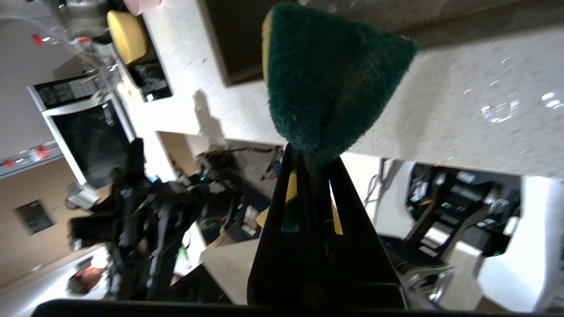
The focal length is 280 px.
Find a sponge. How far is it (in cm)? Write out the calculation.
Position in the image: (335, 62)
Opposite edges: (300, 152), (345, 19)
Size in pixels = sqrt((345 - 300)^2 + (152 - 19)^2) = 140 px
Actual size: about 4.6 cm
Distance from the camera = focal length * actual size / size in pixels = 280 * 4.6 / 140 = 9.2 cm
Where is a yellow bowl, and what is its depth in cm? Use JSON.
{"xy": [130, 38], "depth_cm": 67.7}
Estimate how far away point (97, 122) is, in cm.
121.1
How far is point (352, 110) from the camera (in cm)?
9.6
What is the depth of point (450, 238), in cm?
82.8
